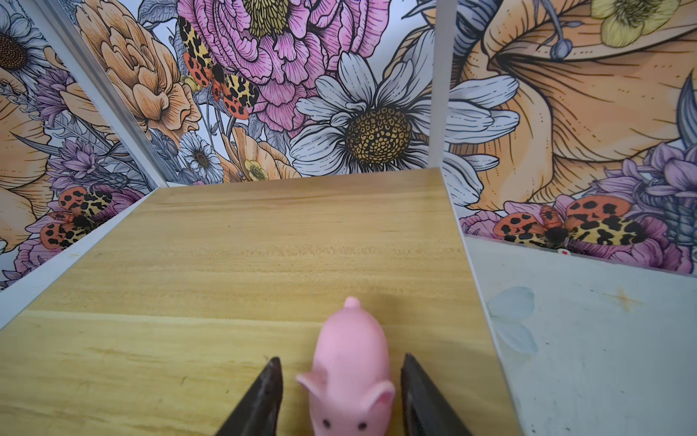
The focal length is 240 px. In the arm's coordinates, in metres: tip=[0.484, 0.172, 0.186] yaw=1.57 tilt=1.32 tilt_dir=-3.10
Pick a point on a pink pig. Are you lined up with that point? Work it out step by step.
Pink pig: at (350, 362)
Going straight down, the gripper lands at: (339, 370)
Error right in the image ≈ 0.006 m
Error up in the image ≈ -0.003 m
Image right, in the arm's axes = (cos(yaw), sin(yaw)) = (cos(1.57), sin(1.57)) = (0.001, 1.000)
Image up, in the arm's axes = (-sin(yaw), cos(yaw)) = (-1.000, 0.001)
Move = error right · image right + error up · image up = 0.006 · (0.001, 1.000) + (-0.003) · (-1.000, 0.001) = (0.003, 0.006) m
Goal = tip + move = (0.484, 0.172) + (0.003, 0.006) = (0.487, 0.178) m
Distance to move = √(0.003² + 0.006²) = 0.007 m
Lined up (within 0.02 m)? 0.007 < 0.02, so yes
